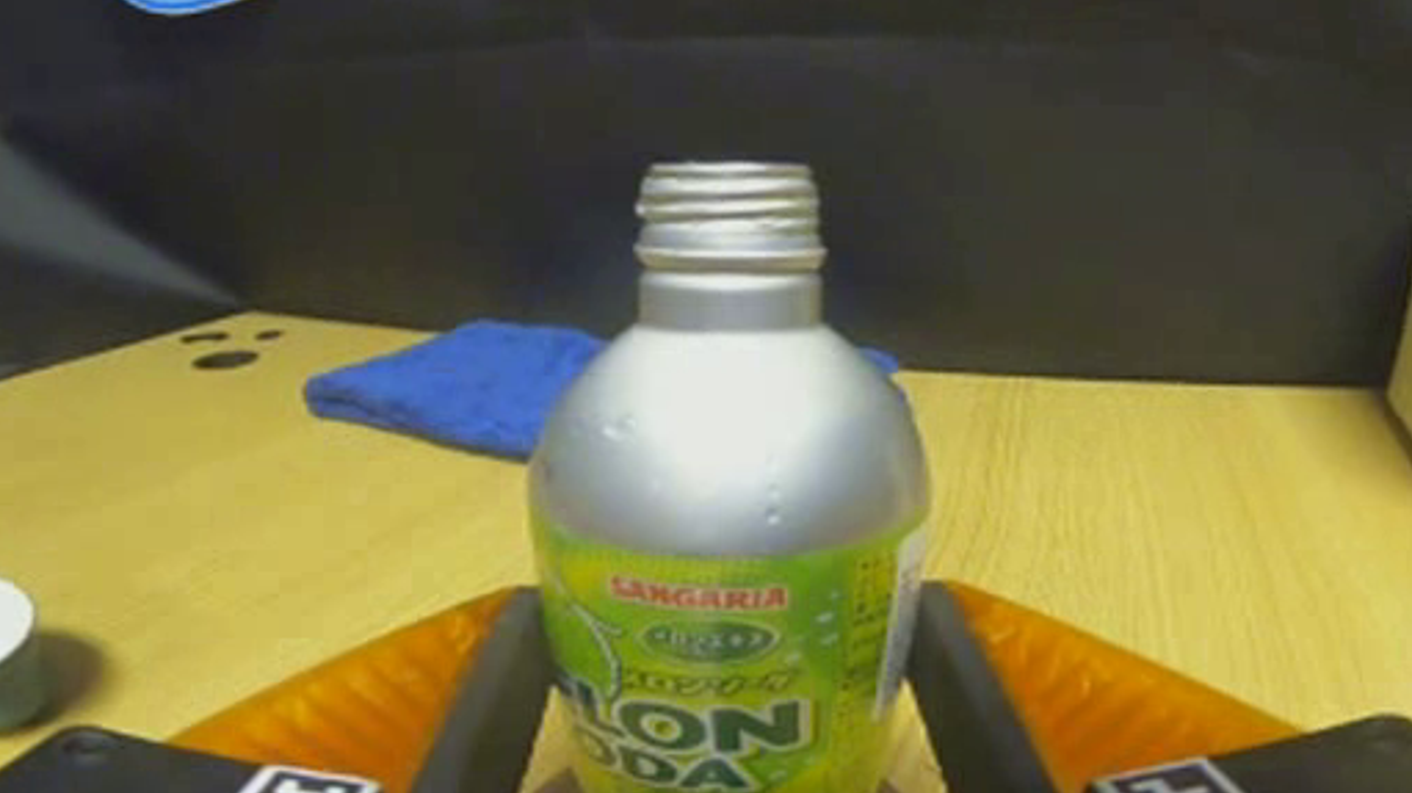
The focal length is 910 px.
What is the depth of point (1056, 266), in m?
0.473
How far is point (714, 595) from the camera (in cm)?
11.3
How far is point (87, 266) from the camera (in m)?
0.614
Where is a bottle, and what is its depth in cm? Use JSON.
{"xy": [728, 479], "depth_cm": 11.2}
